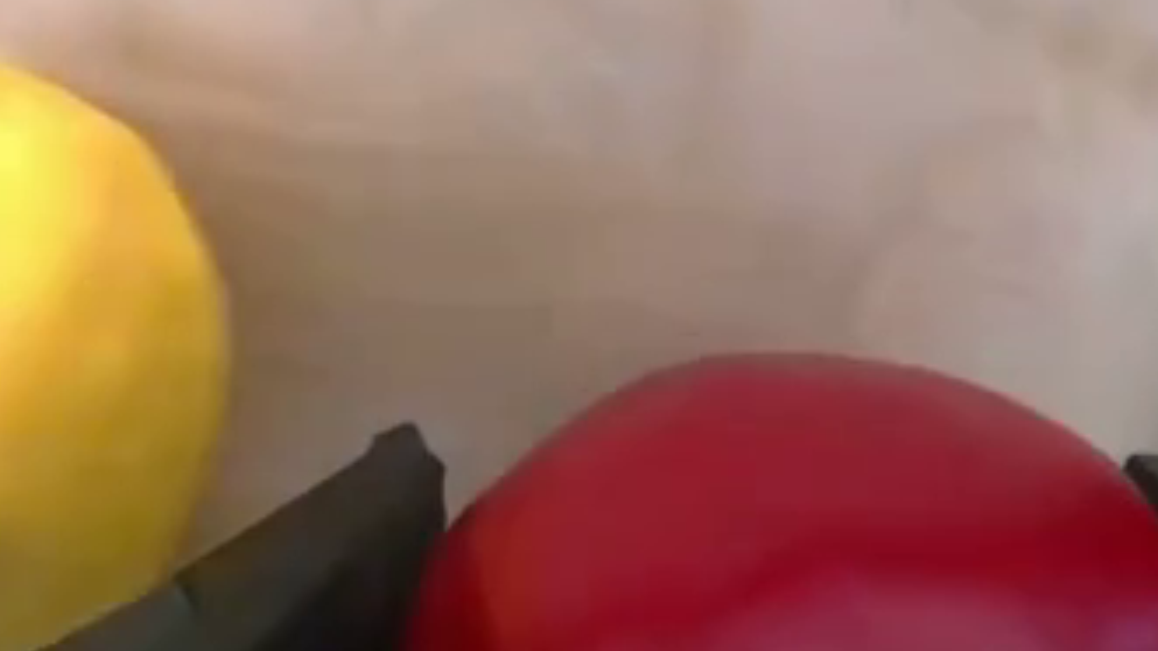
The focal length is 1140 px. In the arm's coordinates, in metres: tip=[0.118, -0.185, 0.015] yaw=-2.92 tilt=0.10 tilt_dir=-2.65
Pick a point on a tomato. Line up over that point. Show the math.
Tomato: at (827, 628)
Going straight down, the gripper lands at: (816, 489)
Offset right in the image: about -0.007 m
Offset up in the image: about 0.014 m, ignoring height (the point only appears below the landing spot because of the viewpoint)
Image right, in the arm's axes = (cos(yaw), sin(yaw)) = (cos(-2.92), sin(-2.92)) = (-0.976, -0.220)
Image up, in the arm's axes = (-sin(yaw), cos(yaw)) = (0.220, -0.976)
Move = offset right * image right + offset up * image up = -0.007 * (-0.976, -0.220) + 0.014 * (0.220, -0.976) = (0.010, -0.012) m
Goal = tip + move = (0.118, -0.185) + (0.010, -0.012) = (0.128, -0.197) m
Distance to move = sqrt(0.010^2 + (-0.012)^2) = 0.016 m
Lined up already (within 0.02 m)? 0.016 < 0.02, so yes
